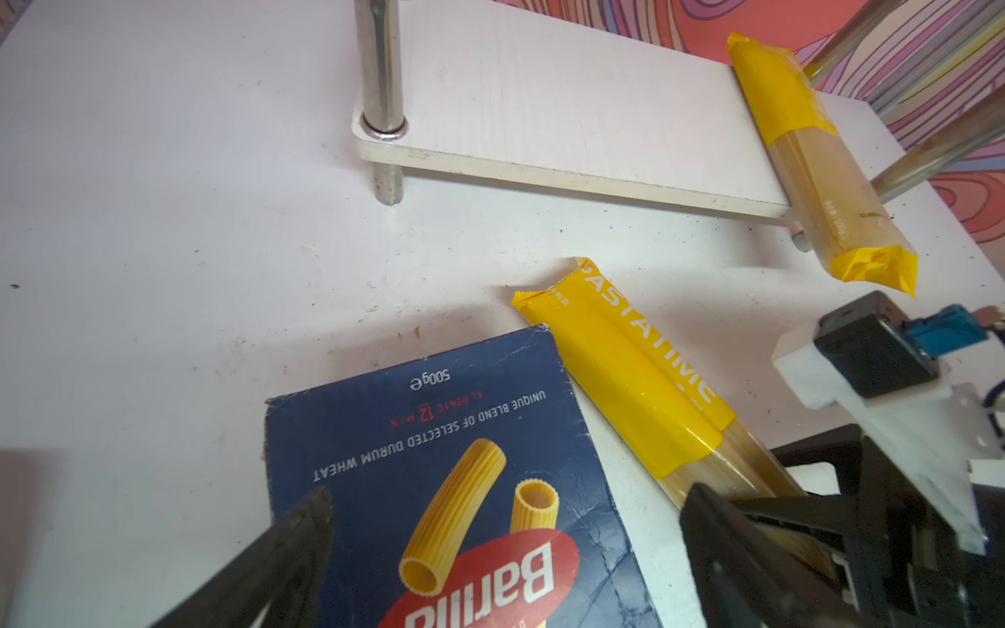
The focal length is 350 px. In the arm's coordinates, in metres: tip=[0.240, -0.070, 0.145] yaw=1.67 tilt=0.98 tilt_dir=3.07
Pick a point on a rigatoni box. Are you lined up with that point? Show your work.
Rigatoni box: at (445, 446)
Going straight down, the gripper lands at: (462, 511)
Offset right in the image ≈ -0.010 m
Offset up in the image ≈ 0.024 m
Image right, in the arm's axes = (cos(yaw), sin(yaw)) = (cos(1.67), sin(1.67)) = (-0.099, 0.995)
Image up, in the arm's axes = (-sin(yaw), cos(yaw)) = (-0.995, -0.099)
Move = offset right × image right + offset up × image up = -0.010 × (-0.099, 0.995) + 0.024 × (-0.995, -0.099) = (-0.023, -0.012) m
Target = tip + move = (0.240, -0.070) + (-0.023, -0.012) = (0.217, -0.082) m
Length of the move = √((-0.023)² + (-0.012)²) = 0.026 m
Lined up (within 0.02 m)? 0.026 ≥ 0.02, so no
